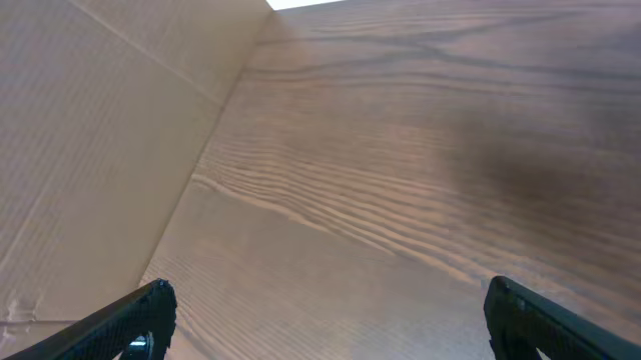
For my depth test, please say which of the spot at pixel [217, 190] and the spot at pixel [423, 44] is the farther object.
The spot at pixel [217, 190].
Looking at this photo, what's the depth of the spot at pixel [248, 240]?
16.8 in.
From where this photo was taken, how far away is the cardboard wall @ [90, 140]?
16.9 in.
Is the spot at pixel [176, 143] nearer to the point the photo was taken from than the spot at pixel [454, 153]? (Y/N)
N.
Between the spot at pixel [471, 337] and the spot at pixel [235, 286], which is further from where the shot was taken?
The spot at pixel [235, 286].
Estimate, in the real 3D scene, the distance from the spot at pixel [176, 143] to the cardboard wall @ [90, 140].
4.6 in.
